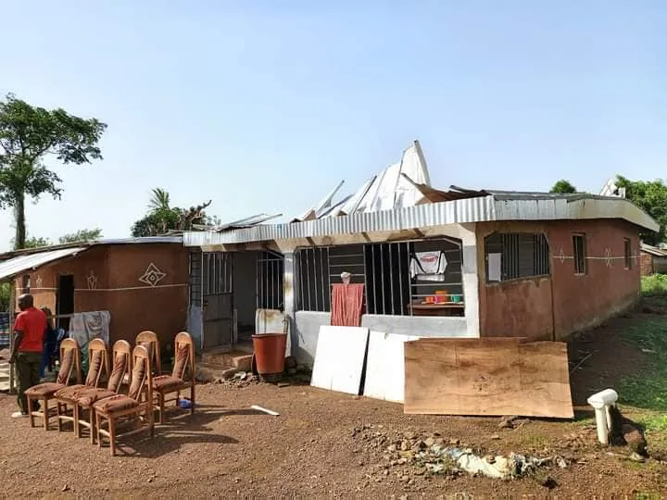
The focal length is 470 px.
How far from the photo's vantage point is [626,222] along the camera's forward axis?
535 inches

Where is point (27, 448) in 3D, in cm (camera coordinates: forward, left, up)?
(538, 349, -226)

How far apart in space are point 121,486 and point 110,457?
0.81m

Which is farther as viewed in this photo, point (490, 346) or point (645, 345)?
point (645, 345)

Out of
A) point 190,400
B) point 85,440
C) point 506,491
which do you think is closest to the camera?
point 506,491

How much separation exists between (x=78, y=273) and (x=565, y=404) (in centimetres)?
968

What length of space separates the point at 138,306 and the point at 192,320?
1.18 meters

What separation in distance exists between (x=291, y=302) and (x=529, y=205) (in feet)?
15.0

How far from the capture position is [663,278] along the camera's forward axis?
21.5 m

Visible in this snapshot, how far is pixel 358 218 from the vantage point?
763 cm

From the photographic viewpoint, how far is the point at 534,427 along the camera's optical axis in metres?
5.50

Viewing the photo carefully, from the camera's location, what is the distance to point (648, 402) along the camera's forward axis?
634 cm

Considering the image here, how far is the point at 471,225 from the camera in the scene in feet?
21.8

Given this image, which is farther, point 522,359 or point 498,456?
point 522,359

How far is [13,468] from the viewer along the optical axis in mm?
4812

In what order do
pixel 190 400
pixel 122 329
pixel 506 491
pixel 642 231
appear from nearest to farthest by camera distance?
1. pixel 506 491
2. pixel 190 400
3. pixel 122 329
4. pixel 642 231

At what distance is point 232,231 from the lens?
951 cm

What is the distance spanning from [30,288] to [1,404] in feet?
19.8

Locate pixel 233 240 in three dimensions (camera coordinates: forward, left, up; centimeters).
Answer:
(950, 200, 20)

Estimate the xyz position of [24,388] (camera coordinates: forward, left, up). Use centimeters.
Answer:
(670, 438, -196)

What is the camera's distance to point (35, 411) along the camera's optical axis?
6879 mm

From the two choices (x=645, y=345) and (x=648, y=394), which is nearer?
(x=648, y=394)

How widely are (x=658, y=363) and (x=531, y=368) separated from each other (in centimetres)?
385
